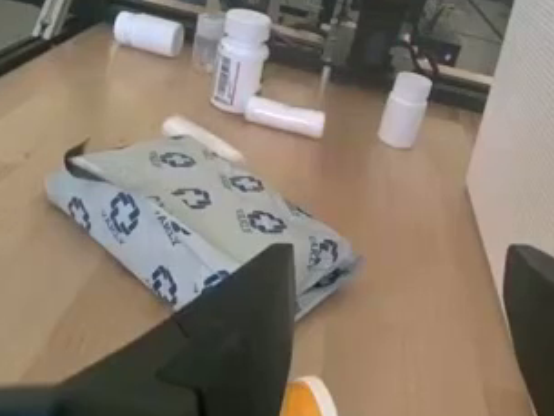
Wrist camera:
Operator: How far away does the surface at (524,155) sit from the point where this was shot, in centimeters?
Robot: about 39.7 centimeters
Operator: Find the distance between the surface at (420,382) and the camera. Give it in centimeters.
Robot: about 33.0 centimeters
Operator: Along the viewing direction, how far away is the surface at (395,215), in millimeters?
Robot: about 481 millimeters
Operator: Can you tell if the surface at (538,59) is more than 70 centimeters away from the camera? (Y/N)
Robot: N
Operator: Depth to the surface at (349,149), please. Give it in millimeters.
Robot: about 570 millimeters
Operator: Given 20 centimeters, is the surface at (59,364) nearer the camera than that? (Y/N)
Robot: N
